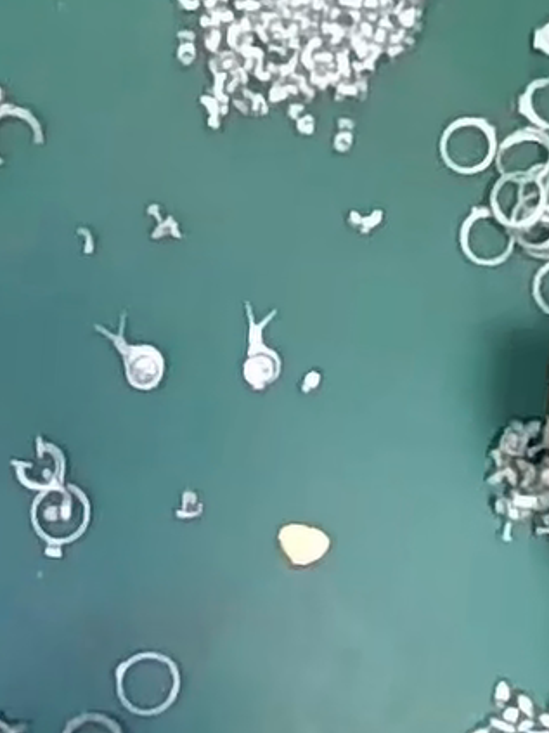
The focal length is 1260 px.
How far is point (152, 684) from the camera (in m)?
0.441
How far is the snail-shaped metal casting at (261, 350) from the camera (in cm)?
45.7
